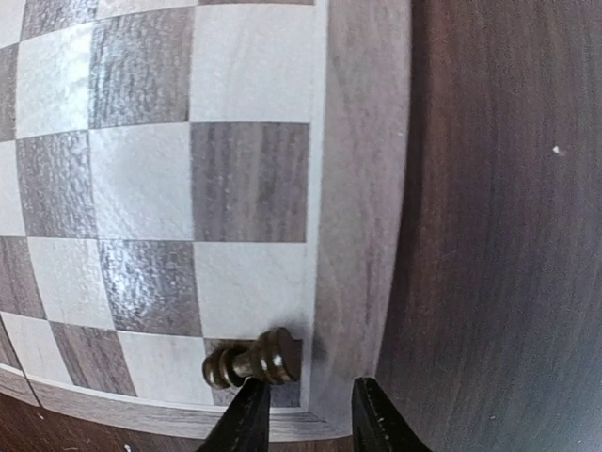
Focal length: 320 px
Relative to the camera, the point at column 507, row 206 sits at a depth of 112 mm.
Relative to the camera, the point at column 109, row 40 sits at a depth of 64 mm.
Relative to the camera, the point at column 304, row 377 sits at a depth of 95 mm.
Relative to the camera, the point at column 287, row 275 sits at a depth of 85 mm.
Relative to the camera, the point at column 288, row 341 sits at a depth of 87 mm.
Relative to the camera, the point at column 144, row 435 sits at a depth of 132 mm.
